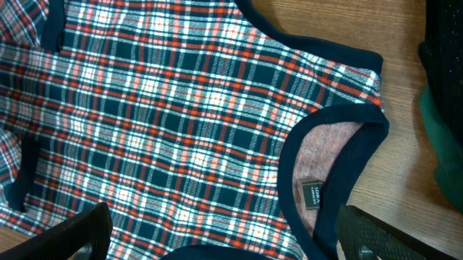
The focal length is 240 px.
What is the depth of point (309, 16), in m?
0.248
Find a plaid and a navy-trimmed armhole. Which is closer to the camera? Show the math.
Plaid: pixel (164, 104), depth ≈ 28.4 cm
Navy-trimmed armhole: pixel (362, 113), depth ≈ 21.8 cm
Comparison: 21.8 < 28.4
Answer: navy-trimmed armhole
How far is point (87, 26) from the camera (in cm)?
29.7
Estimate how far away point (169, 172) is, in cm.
28.9
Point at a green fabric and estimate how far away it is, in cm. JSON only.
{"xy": [449, 172], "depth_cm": 22.6}
